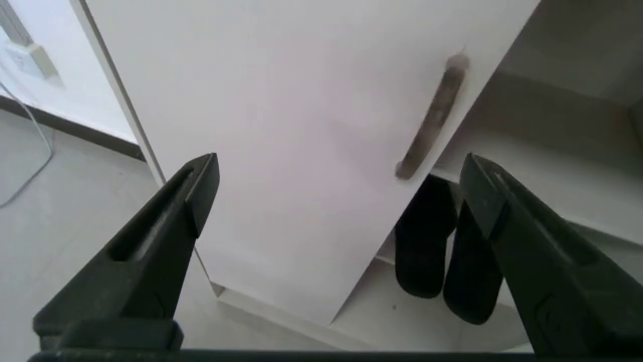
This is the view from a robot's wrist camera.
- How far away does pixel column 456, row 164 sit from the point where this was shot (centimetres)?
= 29.2
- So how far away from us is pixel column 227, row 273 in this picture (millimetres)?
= 609
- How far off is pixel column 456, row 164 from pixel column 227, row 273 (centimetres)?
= 47.1
